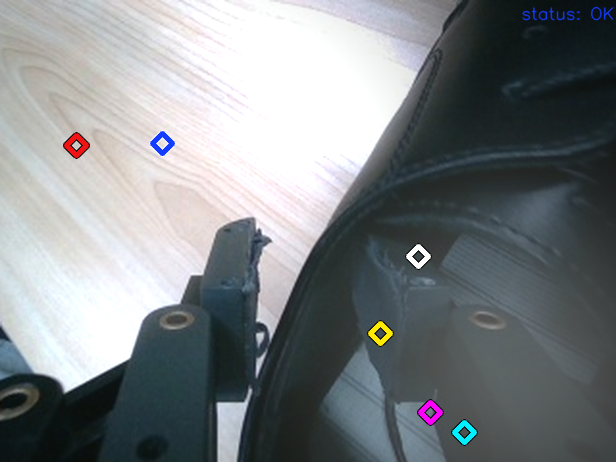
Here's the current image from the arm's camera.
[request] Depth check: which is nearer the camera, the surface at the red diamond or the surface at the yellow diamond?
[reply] the surface at the yellow diamond
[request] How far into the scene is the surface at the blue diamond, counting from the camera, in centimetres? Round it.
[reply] 22 centimeters
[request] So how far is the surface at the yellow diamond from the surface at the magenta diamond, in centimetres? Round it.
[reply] 9 centimeters
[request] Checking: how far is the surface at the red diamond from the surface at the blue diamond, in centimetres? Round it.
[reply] 6 centimeters
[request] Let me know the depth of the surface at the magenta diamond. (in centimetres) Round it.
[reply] 16 centimeters
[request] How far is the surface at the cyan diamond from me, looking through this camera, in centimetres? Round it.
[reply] 7 centimeters
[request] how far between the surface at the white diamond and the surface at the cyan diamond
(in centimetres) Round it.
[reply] 3 centimeters
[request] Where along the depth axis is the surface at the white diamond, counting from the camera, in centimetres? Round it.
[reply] 9 centimeters
